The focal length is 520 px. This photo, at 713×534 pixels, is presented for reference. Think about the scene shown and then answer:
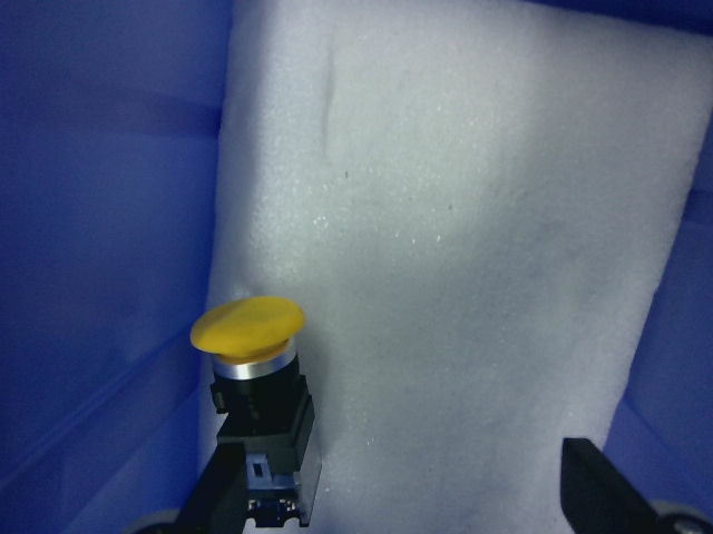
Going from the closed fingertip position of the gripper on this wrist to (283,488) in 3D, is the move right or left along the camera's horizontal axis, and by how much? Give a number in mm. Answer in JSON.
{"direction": "left", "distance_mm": 39}

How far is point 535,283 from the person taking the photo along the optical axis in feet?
0.64

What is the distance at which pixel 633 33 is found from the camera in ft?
0.57

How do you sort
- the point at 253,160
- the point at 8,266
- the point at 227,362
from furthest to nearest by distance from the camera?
the point at 253,160 > the point at 227,362 > the point at 8,266

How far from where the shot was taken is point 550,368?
201 millimetres

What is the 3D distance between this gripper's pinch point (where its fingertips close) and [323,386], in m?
0.06

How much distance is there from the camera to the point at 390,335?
0.20 metres

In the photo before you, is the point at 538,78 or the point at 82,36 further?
the point at 538,78

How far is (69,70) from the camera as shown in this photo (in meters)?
0.11

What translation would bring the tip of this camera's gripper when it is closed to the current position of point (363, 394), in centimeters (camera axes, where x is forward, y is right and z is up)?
(4.9, -1.1, 0.7)

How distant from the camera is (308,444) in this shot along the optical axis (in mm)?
197

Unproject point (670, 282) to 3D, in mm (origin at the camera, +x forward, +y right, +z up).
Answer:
(185, 111, -5)

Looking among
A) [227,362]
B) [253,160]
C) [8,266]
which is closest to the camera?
[8,266]

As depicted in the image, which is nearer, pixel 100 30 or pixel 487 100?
pixel 100 30

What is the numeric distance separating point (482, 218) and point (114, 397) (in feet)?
0.45

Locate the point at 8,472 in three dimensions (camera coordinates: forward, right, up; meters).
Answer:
(0.115, -0.079, -0.046)

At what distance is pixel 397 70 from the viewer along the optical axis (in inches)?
7.23

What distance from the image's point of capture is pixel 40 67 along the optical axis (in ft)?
0.34

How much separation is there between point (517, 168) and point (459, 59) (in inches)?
1.72

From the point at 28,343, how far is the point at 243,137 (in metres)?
0.11

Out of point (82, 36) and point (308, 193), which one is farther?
point (308, 193)

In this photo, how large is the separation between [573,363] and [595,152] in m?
0.08

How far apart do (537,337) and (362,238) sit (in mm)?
77

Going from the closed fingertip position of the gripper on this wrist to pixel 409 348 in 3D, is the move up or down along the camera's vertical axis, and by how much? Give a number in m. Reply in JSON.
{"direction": "up", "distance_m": 0.026}

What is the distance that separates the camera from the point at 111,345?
15.0 cm

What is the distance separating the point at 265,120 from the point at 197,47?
0.03 metres

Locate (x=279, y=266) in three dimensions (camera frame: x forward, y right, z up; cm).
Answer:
(20.1, -3.1, 0.1)
